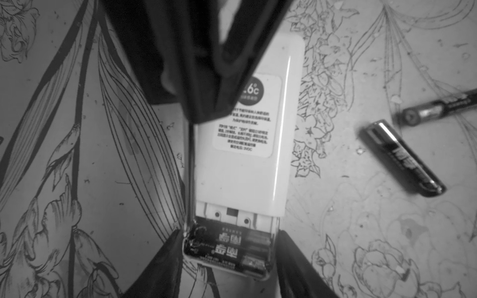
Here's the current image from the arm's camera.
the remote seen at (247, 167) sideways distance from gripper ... 0.011 m right.
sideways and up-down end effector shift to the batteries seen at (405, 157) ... 0.093 m right, 0.043 m up.
